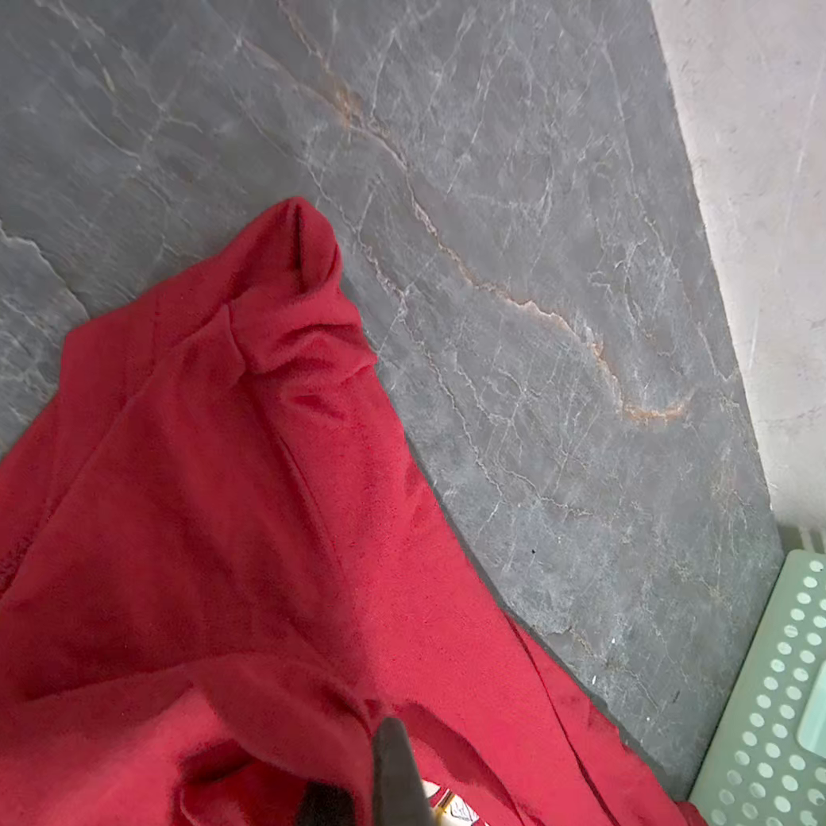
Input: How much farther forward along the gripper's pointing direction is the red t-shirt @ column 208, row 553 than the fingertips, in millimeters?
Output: 61 millimeters
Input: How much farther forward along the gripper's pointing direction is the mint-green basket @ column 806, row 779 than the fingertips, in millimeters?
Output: 173 millimeters
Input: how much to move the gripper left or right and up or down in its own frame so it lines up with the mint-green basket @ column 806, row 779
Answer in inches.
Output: right: 12 inches / down: 11 inches
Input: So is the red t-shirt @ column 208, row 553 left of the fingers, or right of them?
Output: left
